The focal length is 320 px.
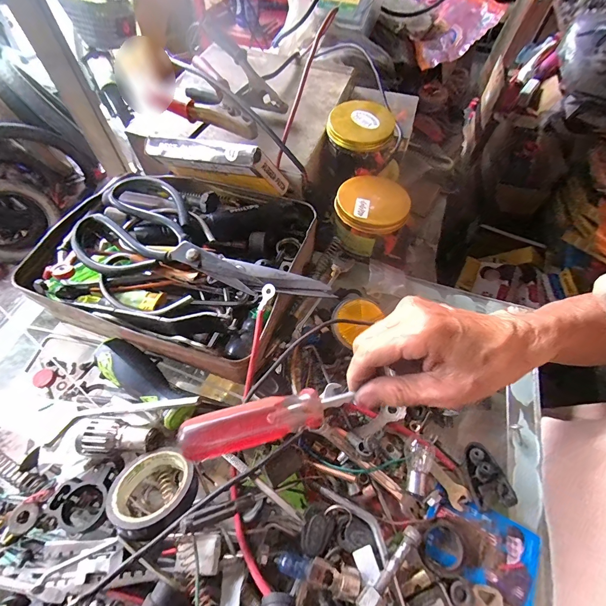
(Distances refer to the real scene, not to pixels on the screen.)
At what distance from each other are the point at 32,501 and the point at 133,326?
0.481ft

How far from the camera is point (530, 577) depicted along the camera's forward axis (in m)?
0.24

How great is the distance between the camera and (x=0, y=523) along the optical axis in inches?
9.49

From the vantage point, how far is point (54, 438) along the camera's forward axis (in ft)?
0.88

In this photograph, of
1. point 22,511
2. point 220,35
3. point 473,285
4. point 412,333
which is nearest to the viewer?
point 412,333

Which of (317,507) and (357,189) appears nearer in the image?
(317,507)

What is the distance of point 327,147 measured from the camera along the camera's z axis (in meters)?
0.41

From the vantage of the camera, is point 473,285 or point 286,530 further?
point 473,285

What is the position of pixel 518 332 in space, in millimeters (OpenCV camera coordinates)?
(143, 20, 211)

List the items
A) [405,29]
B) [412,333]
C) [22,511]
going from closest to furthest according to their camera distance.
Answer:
[412,333] < [22,511] < [405,29]

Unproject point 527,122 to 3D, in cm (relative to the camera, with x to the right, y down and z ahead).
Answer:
(109.0, -87.6, 154.6)

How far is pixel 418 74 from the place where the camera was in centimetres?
68.1

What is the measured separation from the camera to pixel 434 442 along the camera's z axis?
0.28 metres

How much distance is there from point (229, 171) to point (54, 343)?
245 mm

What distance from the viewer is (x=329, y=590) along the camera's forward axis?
0.735 ft

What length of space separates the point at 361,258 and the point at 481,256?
1.15 m

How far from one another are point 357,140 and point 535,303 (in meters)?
1.05

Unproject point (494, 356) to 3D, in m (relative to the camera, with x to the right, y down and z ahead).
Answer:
(0.119, 0.033, 0.198)

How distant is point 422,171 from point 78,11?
7.318 ft

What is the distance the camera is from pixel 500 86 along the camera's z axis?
1671 millimetres

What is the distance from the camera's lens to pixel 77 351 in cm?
31.3

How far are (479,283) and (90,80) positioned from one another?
2.58 metres
